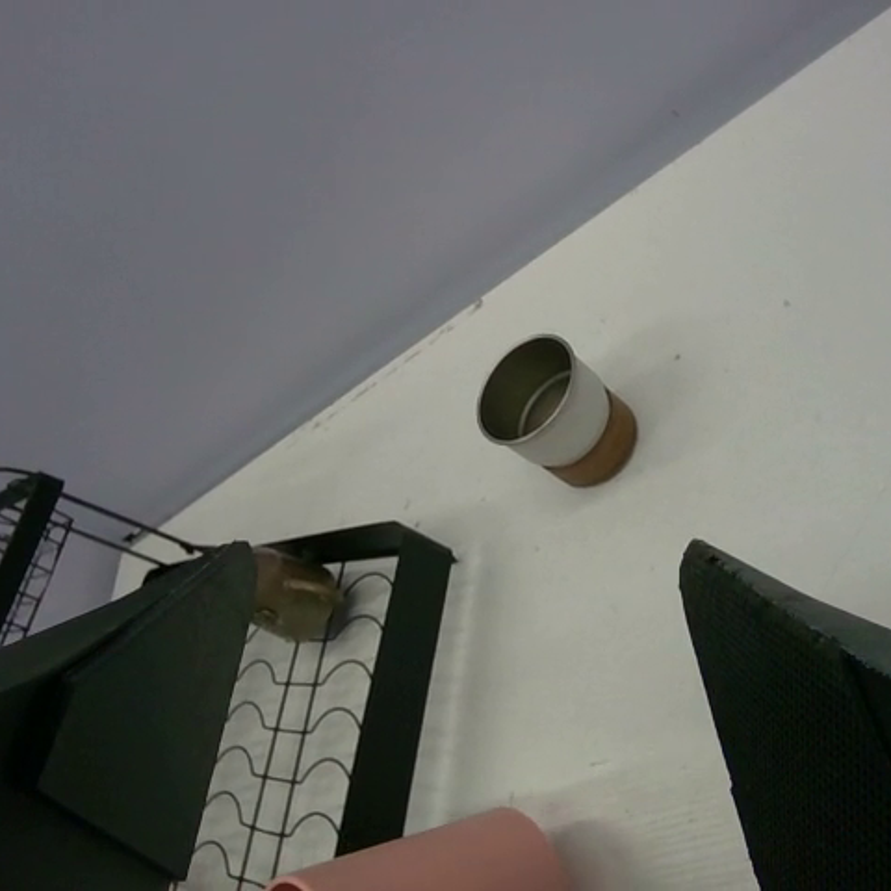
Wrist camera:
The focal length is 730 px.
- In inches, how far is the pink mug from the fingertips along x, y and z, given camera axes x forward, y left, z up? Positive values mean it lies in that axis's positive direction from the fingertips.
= (7.6, -0.4, -6.7)
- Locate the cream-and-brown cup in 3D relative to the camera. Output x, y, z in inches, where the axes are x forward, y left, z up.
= (17.5, -2.6, 0.7)
